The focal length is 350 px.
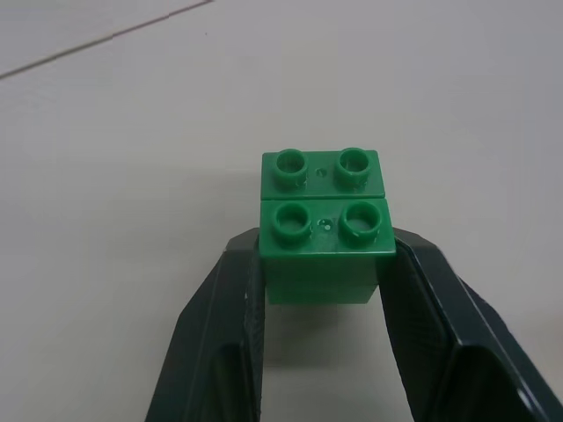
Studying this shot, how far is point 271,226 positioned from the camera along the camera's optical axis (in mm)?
82

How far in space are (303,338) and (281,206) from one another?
0.118 ft

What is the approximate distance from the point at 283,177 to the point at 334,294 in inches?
1.38

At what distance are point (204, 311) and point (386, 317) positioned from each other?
4.5 cm

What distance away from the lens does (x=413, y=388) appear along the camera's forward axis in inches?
2.71

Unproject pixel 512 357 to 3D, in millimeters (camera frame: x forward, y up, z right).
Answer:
(57, -24, 38)

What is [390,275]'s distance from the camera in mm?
82

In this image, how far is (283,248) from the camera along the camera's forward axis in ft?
0.26

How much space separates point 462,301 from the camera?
6.2 centimetres

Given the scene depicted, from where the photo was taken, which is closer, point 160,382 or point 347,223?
point 160,382

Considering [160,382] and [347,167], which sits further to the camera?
[347,167]

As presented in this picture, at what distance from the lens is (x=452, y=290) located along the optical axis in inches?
2.49

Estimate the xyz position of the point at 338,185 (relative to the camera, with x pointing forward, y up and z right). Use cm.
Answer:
(8.8, 0.7, 1.4)

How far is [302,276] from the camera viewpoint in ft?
0.28

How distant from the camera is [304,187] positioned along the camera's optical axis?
8.8cm

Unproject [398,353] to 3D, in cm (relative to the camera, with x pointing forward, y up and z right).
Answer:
(7.5, -3.1, 2.6)

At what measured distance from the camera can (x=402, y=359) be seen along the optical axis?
0.242 ft

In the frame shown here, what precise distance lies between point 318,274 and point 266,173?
0.03 m
